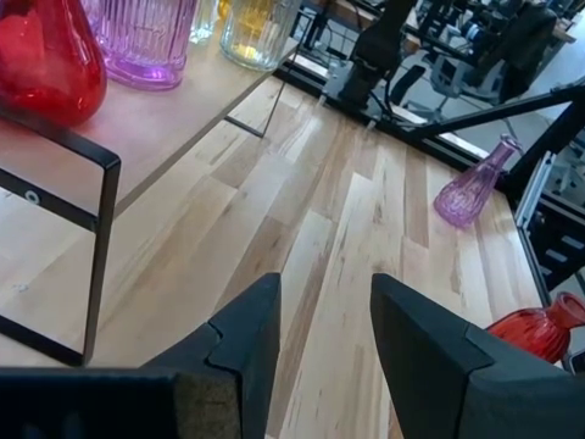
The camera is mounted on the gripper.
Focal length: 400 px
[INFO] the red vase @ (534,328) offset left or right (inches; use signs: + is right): +9.0
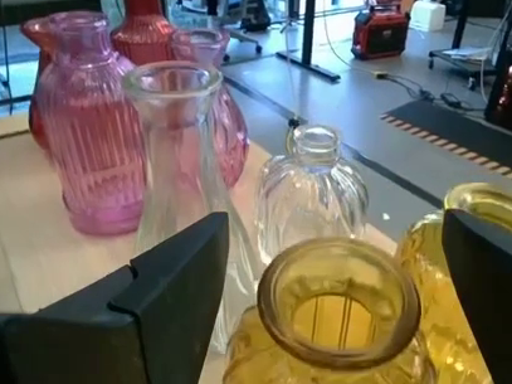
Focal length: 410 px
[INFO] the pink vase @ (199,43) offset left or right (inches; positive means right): -2.7
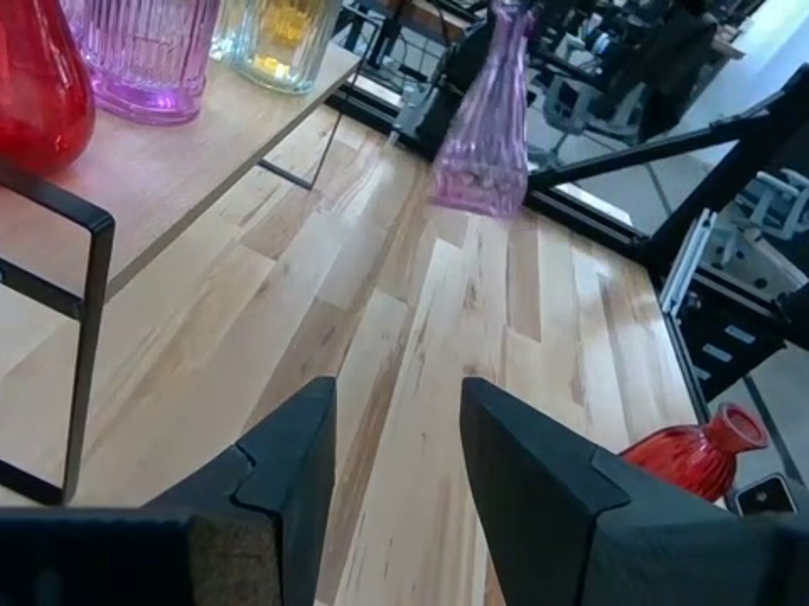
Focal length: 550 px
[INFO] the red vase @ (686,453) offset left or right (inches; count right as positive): +9.1
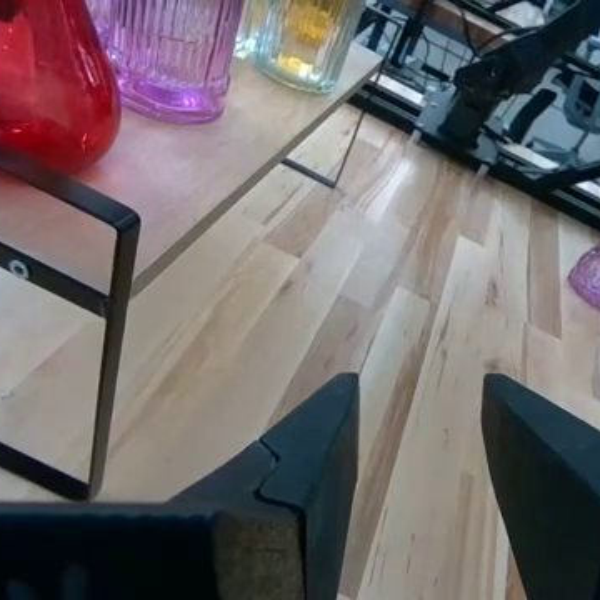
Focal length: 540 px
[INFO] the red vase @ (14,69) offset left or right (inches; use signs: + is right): -5.6
